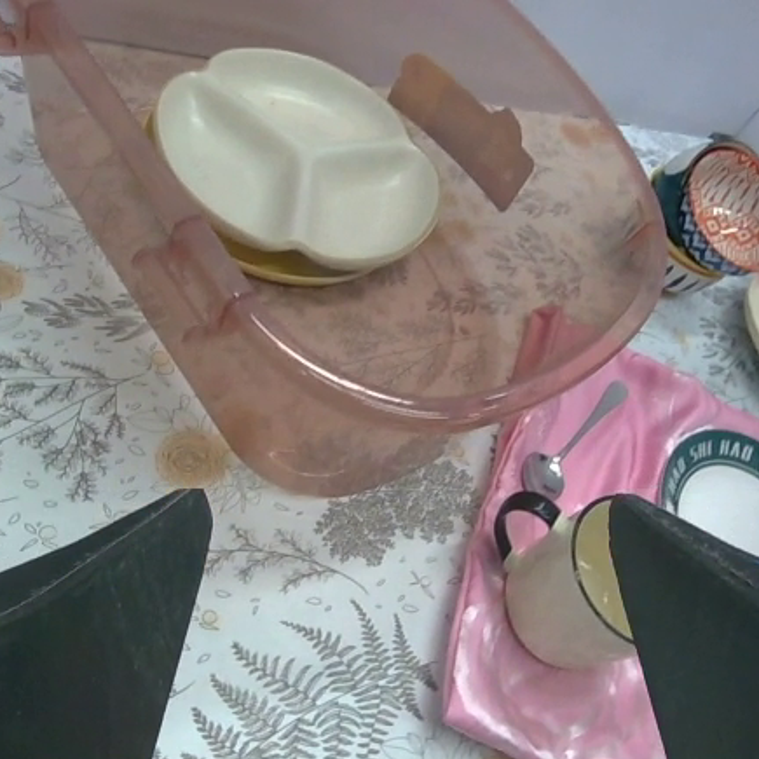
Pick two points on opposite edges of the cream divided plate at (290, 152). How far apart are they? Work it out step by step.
Actual size ≈ 20.9 cm
Edge pixels: (155, 119), (439, 192)
Size in pixels = √((439 − 155)² + (192 − 119)²) = 293 px
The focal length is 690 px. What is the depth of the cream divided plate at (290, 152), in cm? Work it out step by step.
Distance = focal length × actual size / size in pixels = 690 × 20.9 / 293 = 49.2 cm
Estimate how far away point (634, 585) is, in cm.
13.4
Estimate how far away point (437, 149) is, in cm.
56.7
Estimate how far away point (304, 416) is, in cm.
32.1
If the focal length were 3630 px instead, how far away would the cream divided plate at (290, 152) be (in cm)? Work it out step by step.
Distance = focal length × actual size / size in pixels = 3630 × 20.9 / 293 = 258.9 cm
